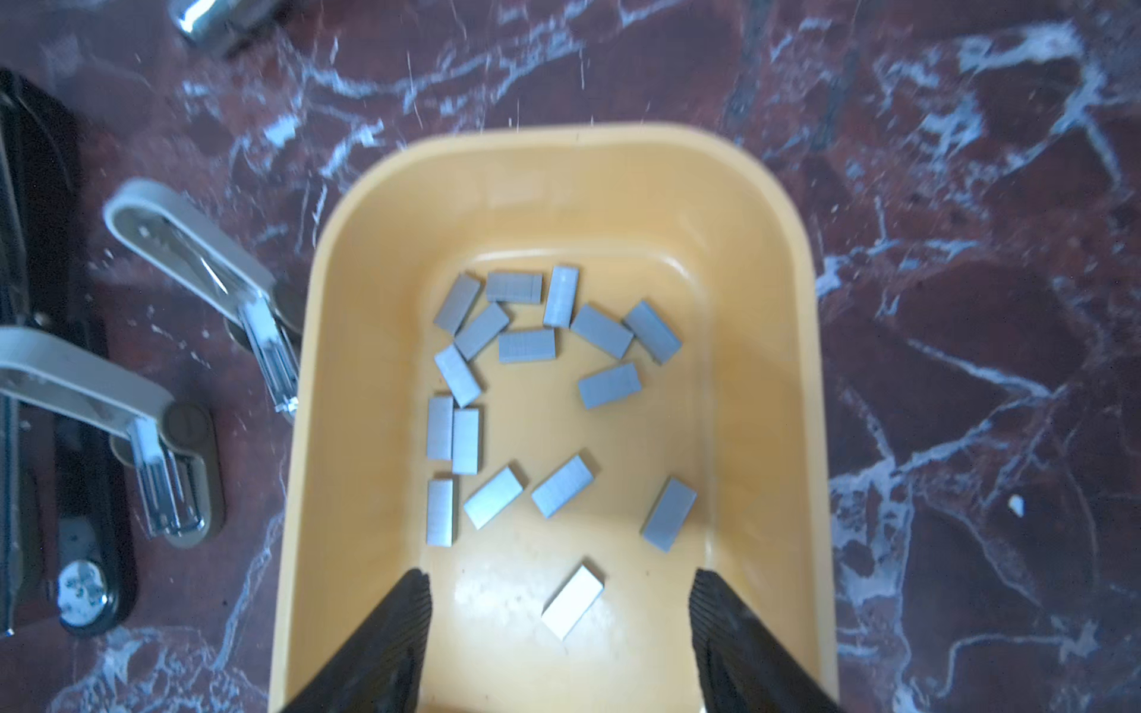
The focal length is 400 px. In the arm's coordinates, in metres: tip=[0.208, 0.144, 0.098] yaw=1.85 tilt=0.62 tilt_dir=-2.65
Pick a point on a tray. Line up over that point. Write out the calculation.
Tray: pixel (555, 139)
Where the gripper would land: (581, 508)
Gap right in the picture ~ -0.003 m
Gap up in the picture ~ 0.125 m
Picture right, in the arm's axes = (cos(yaw), sin(yaw)) = (cos(1.85), sin(1.85)) = (-0.276, 0.961)
Picture up, in the arm's axes = (-sin(yaw), cos(yaw)) = (-0.961, -0.276)
Move = gap right * picture right + gap up * picture up = -0.003 * (-0.276, 0.961) + 0.125 * (-0.961, -0.276) = (-0.119, -0.037) m
New position = tip + move = (0.208, 0.144) + (-0.119, -0.037) = (0.089, 0.107) m
Distance to move = sqrt((-0.119)**2 + (-0.037)**2) = 0.125 m
Already lined up (within 0.02 m)? 0.125 >= 0.02, so no
